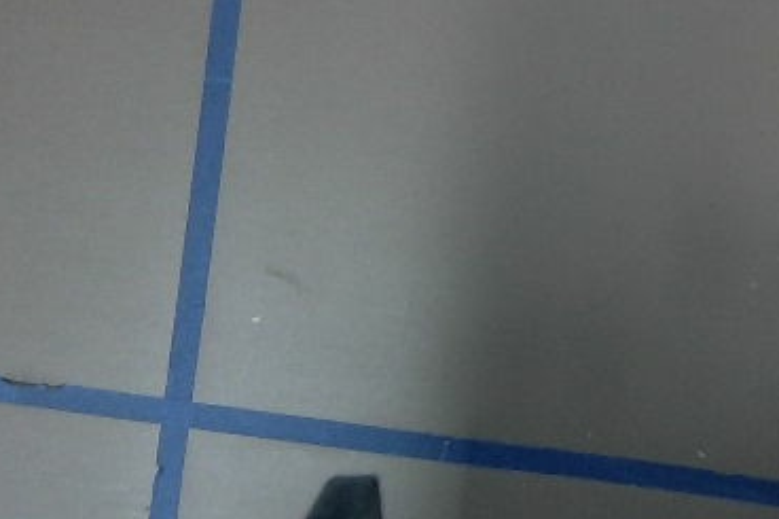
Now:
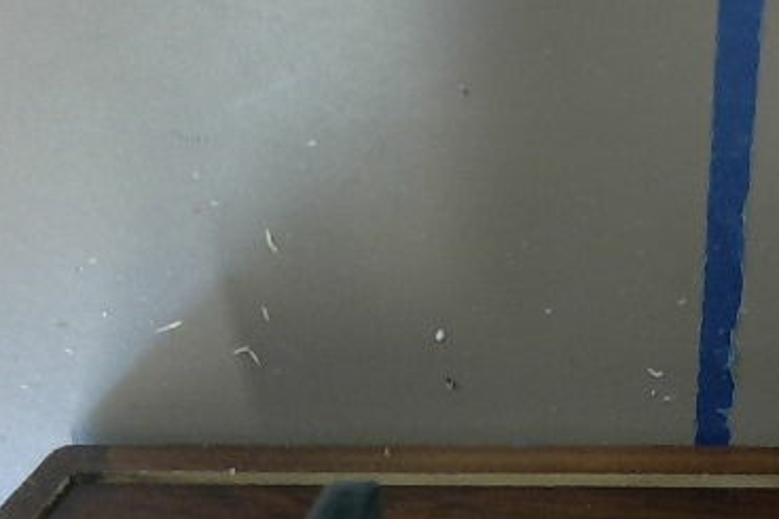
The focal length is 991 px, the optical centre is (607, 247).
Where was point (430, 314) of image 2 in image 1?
out of view
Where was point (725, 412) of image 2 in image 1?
out of view
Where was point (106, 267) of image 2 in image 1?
out of view
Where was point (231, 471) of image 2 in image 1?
out of view
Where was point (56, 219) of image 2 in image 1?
out of view
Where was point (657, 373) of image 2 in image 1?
out of view
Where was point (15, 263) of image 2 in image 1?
out of view
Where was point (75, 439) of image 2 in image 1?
out of view
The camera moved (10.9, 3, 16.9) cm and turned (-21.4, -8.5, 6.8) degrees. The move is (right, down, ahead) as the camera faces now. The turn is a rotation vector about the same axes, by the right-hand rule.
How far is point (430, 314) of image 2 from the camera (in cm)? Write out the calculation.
Match in image 1: out of view, so can't triangulate
Estimated depth ~ 25.4 cm
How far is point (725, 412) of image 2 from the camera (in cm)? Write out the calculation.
Match in image 1: out of view, so can't triangulate
Estimated depth ~ 26.2 cm
